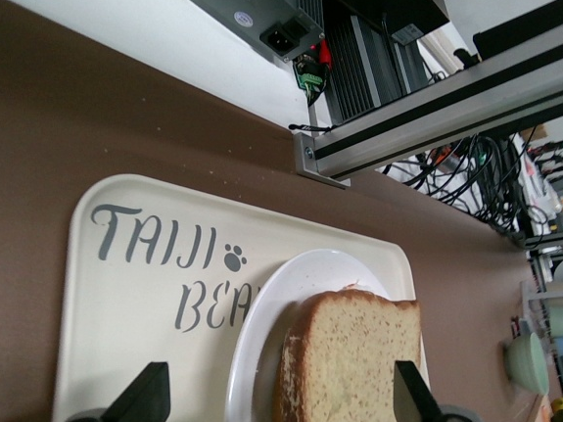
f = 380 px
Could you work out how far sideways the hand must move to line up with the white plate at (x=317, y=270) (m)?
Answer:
0.019 m to the right.
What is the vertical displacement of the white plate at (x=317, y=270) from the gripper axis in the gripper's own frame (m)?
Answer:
0.015 m up.
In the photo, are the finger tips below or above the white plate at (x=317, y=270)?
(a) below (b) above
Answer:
a
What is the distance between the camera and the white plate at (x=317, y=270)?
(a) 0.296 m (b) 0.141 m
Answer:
a
